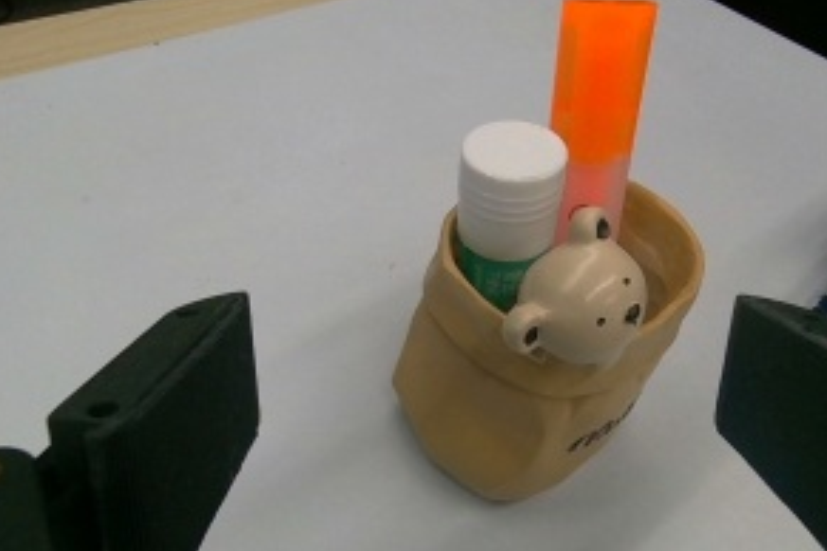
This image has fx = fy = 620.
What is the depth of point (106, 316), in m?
0.227
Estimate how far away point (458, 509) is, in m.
0.197
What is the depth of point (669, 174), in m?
0.328
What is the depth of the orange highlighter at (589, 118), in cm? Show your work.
True size ≈ 2.2 cm
Opposite edges: (553, 114), (635, 124)
Size in the image = √((635 - 553)² + (124 - 114)²) = 83 px
Distance = focal length × true size / size in the image = 620 × 2.2 / 83 = 16.4 cm
